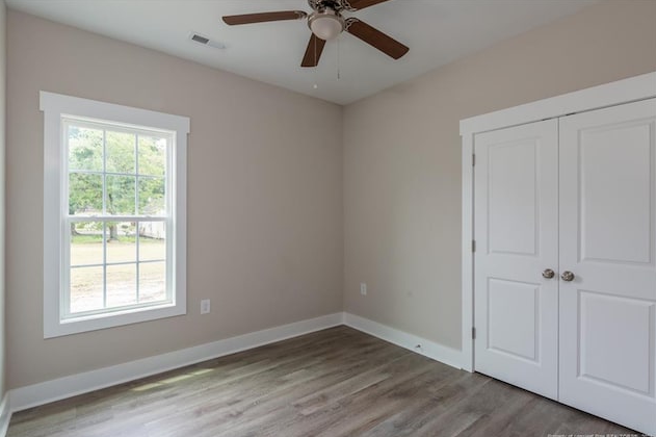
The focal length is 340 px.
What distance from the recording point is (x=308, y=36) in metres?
2.71

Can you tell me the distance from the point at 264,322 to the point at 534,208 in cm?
274

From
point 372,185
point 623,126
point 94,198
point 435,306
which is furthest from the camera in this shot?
point 372,185

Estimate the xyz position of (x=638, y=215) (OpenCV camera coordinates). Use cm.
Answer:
(194, -2, 214)

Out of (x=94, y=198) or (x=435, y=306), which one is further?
(x=435, y=306)

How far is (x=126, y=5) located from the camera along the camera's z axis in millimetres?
2316

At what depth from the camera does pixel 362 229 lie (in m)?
4.12

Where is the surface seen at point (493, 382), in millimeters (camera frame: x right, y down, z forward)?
(1347, 1335, 2778)

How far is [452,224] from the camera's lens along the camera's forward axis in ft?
10.3

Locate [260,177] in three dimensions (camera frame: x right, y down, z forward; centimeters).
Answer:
(-71, -43, 358)

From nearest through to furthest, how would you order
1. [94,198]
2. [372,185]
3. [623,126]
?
1. [623,126]
2. [94,198]
3. [372,185]

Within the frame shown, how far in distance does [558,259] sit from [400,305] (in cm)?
158

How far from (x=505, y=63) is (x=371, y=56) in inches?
43.1

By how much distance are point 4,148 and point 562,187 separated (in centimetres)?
386

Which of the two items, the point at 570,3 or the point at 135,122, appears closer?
the point at 570,3

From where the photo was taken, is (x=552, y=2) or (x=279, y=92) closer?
(x=552, y=2)

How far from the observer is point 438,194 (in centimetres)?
327

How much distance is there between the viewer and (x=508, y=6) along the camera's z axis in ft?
7.67

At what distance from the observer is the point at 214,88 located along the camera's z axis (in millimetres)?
3266

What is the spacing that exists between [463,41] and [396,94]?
0.95m

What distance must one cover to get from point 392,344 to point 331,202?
5.85ft

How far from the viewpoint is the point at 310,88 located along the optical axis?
12.4ft

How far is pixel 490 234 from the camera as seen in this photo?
2.88 meters
